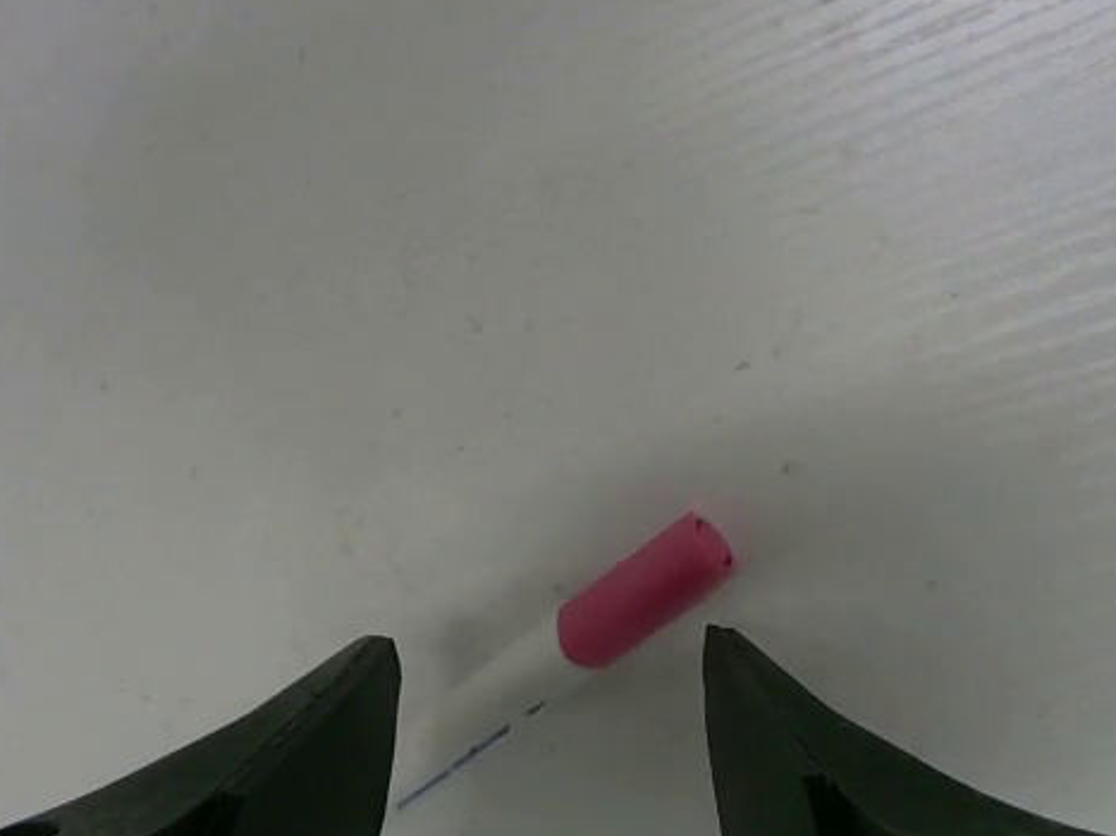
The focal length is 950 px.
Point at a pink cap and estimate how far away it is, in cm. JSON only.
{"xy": [677, 569], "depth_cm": 15.3}
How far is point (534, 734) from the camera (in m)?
0.18
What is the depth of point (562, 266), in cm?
15.3
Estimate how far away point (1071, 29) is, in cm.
12.3
